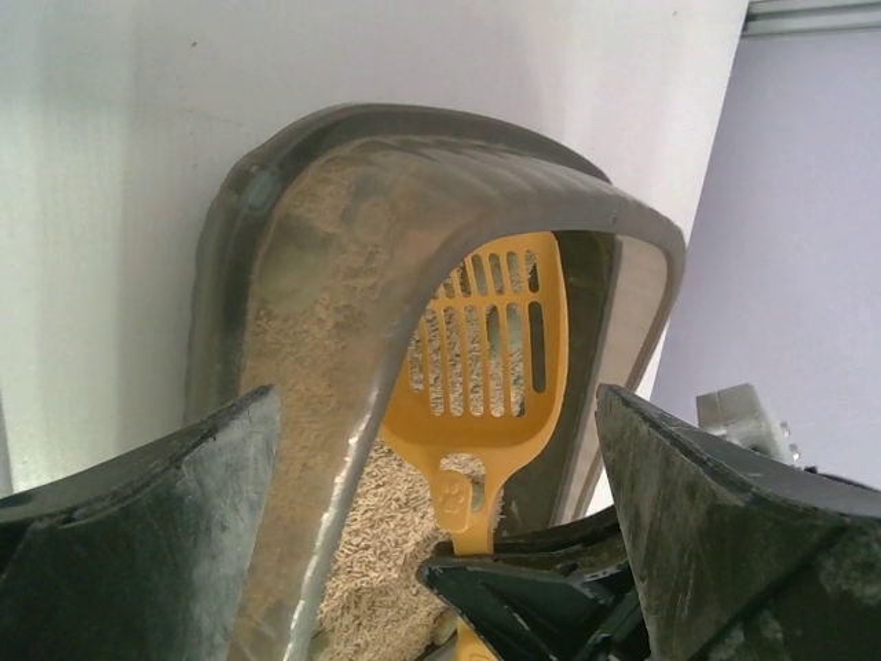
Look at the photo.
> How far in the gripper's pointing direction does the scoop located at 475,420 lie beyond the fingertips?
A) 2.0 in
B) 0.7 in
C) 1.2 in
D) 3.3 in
A) 2.0 in
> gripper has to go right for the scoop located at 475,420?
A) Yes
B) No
A) Yes
